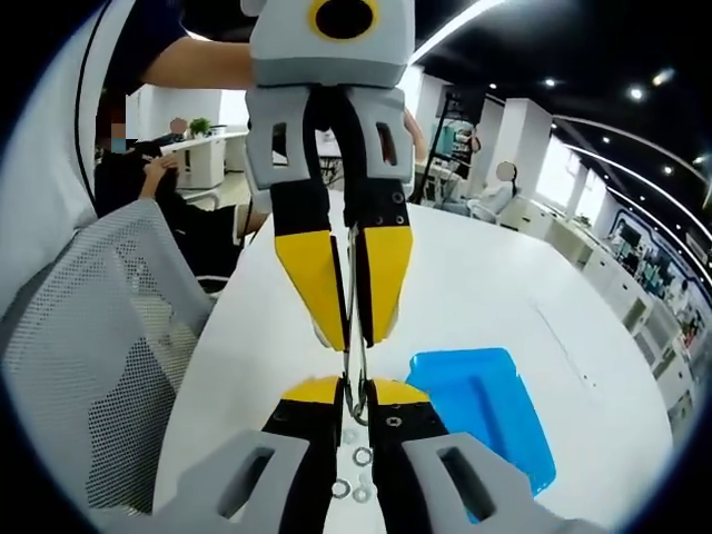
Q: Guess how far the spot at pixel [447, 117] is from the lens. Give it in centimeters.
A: Roughly 155.5 centimeters
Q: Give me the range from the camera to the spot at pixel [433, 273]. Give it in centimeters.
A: Roughly 42.1 centimeters
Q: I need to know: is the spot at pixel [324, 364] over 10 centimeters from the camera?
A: Yes
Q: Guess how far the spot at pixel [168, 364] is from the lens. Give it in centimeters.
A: Roughly 18.6 centimeters
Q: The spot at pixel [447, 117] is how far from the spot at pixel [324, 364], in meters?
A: Roughly 2.075 meters
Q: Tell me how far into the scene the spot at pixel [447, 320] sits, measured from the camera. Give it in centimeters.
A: Roughly 31.9 centimeters
